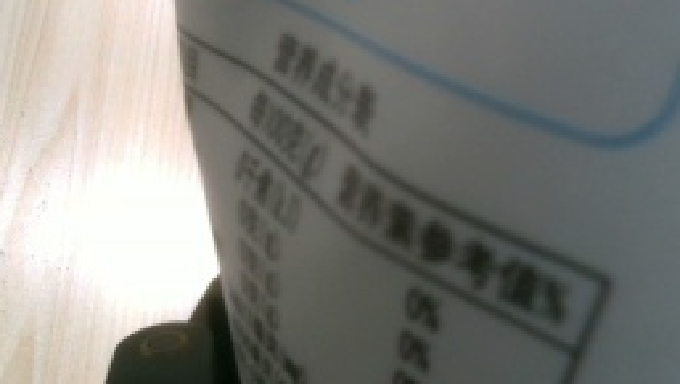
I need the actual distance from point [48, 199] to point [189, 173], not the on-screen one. Somewhere around 105 millimetres.
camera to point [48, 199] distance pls Roughly 198 millimetres.
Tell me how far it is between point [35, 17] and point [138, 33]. About 64 millimetres apart.
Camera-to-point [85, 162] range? Maybe 217 millimetres.
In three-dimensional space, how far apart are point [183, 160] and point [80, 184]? 82 millimetres or so.
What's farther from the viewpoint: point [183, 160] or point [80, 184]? Point [183, 160] is the farther one.
